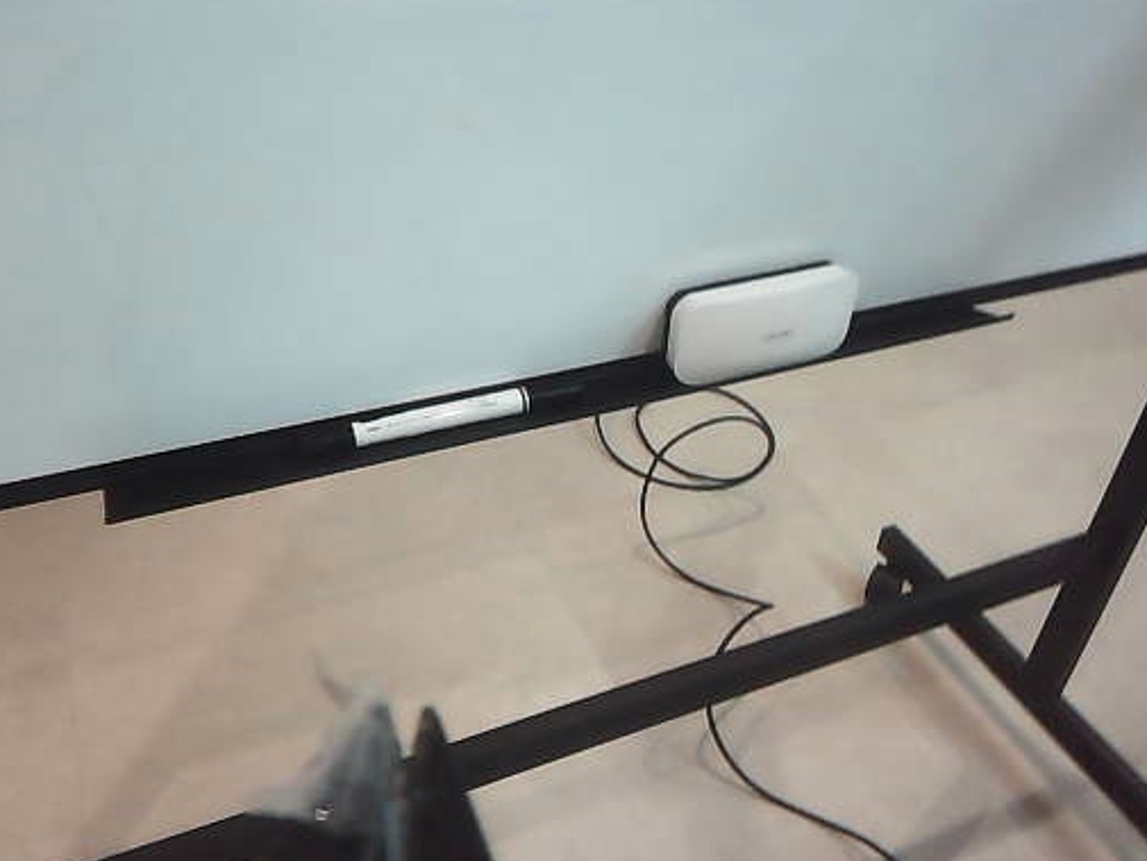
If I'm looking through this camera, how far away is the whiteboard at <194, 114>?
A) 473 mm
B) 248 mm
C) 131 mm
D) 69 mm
A
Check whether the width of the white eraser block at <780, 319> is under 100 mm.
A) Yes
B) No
A
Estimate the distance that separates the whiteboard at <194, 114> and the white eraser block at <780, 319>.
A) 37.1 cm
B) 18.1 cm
A
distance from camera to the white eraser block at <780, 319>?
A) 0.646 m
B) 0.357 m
A
